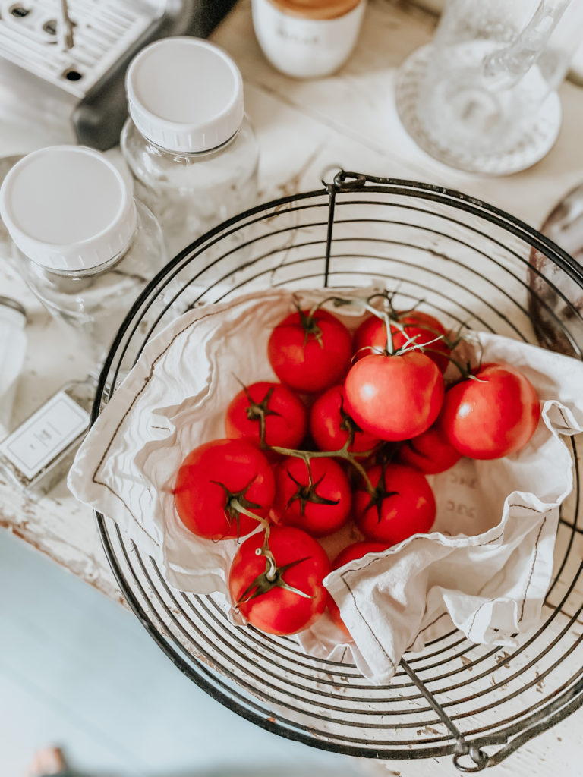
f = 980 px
Between the jar glass body at (100, 284) and the pile of tomatoes, the one that lies farther from the camera is the jar glass body.
Relative to the camera, the ripe red tomato at (294, 576) sits at a depth of 575 millimetres.
Measured point to point, the jar glass body at (100, 284) and the white plastic jar lid at (185, 95) are 157 millimetres apart.
